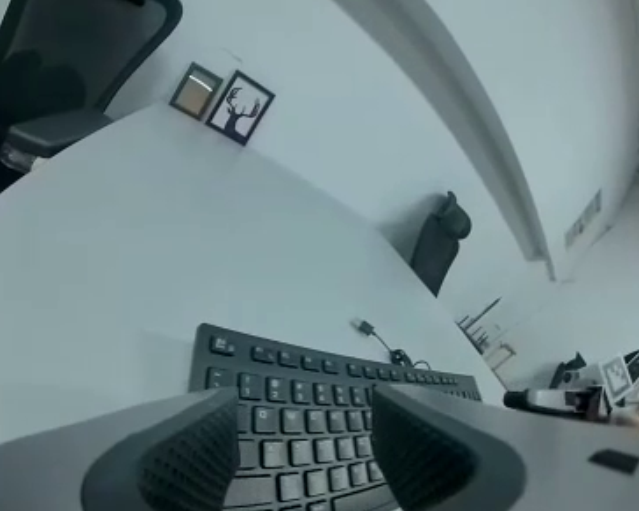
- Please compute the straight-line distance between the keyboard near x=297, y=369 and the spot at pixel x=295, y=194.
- 64.0 cm.
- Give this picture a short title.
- Gripper over a desk keyboard
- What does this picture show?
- Your open gripper is above a dark keyboard on a white desk, with its cable and plug lying behind it.
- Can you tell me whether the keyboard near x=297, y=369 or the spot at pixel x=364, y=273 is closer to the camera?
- The keyboard near x=297, y=369.
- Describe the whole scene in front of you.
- You are looking at a white desk in a pale room, with a dark keyboard between and beyond your two gripper fingers. Two small framed pictures, one showing a stag's silhouette, stand toward the back, and a black mesh chair is at the upper left. Another dark chair-like shape is beyond the desk's edge, and various items are cluttered at the right.
